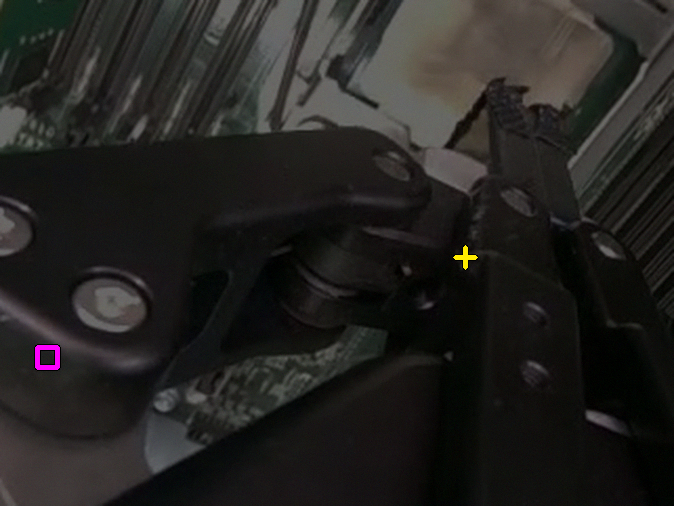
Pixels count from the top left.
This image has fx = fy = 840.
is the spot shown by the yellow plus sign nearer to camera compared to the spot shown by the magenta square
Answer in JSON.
{"answer": false}

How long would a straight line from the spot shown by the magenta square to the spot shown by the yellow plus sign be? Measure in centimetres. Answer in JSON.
{"answer_cm": 5.3}

